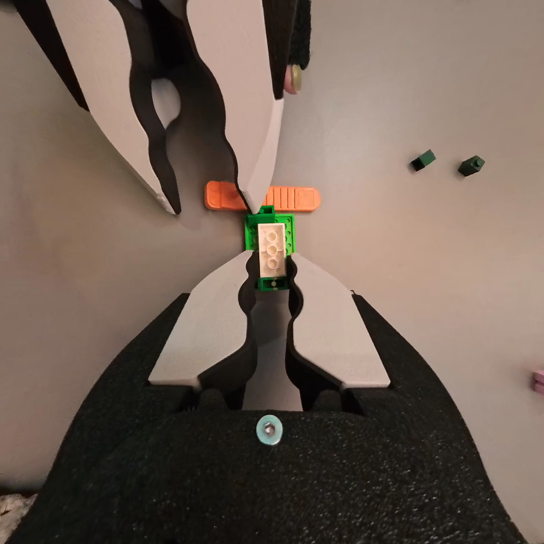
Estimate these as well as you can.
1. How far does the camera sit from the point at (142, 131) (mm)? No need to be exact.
Looks like 102 mm.
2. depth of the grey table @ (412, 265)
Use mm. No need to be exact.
162 mm from the camera.
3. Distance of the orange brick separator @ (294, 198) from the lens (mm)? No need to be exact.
The orange brick separator @ (294, 198) sits about 147 mm away.
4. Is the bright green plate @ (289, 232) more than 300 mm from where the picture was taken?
Nope
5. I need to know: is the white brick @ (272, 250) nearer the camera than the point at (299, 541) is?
Nope
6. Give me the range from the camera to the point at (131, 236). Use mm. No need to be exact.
145 mm, roughly.
